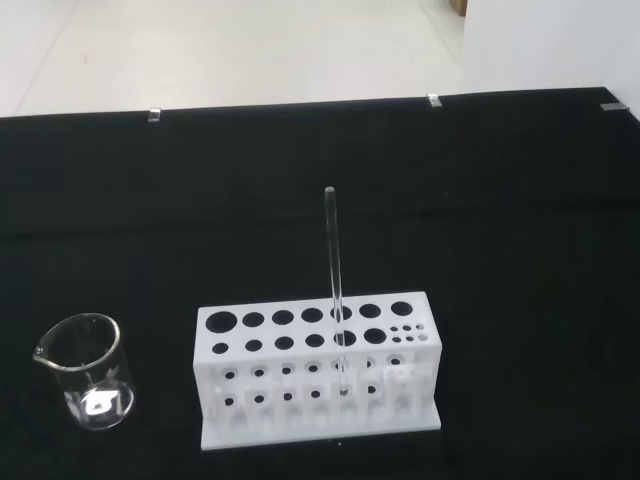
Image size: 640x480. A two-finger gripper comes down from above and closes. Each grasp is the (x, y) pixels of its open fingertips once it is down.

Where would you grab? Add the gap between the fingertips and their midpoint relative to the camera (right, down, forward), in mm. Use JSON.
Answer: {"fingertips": [[33, 382], [131, 343]], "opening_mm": 90, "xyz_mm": [-223, 114, 576]}

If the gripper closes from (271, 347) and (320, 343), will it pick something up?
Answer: No

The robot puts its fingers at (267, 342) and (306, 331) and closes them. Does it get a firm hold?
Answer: No

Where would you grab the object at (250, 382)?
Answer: [[316, 211], [318, 231]]

